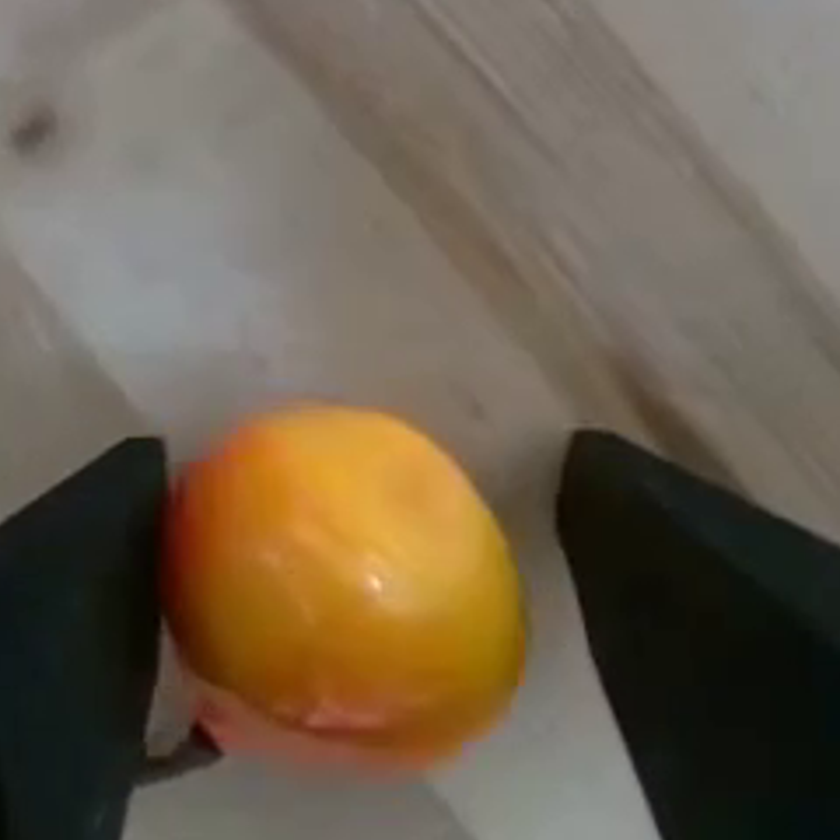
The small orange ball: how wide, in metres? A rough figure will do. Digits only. 0.03
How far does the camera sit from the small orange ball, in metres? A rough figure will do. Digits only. 0.09
